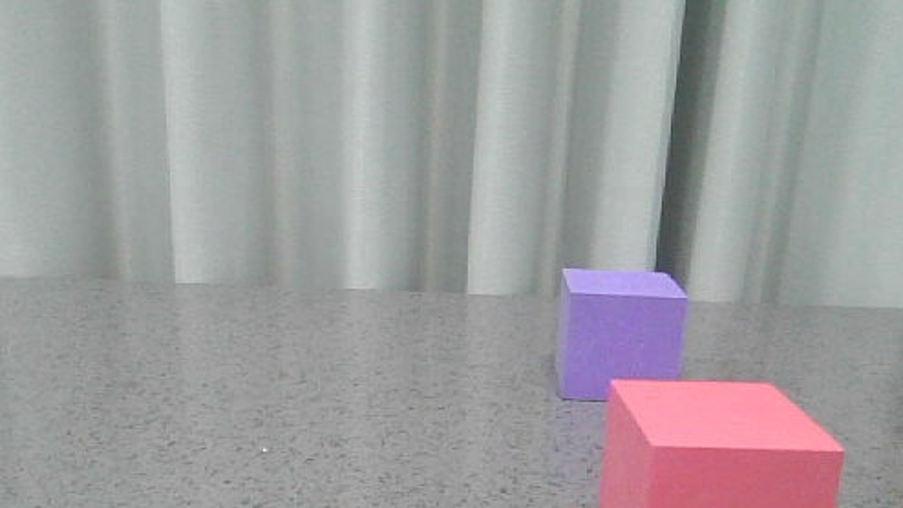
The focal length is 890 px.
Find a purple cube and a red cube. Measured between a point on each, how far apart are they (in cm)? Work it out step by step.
Purple cube: pixel (624, 318), depth ≈ 46.4 cm
Red cube: pixel (721, 476), depth ≈ 27.4 cm
Difference in the image plane ≈ 6.2 cm
Depth difference = 46.4 - 27.4 = 19.0 cm
Total distance = sqrt(difference in the image plane^2 + depth difference^2) = sqrt(6.2^2 + 19.0^2) = 20.0 cm
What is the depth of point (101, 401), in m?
0.45
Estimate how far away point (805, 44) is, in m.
0.68
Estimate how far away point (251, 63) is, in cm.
67.4
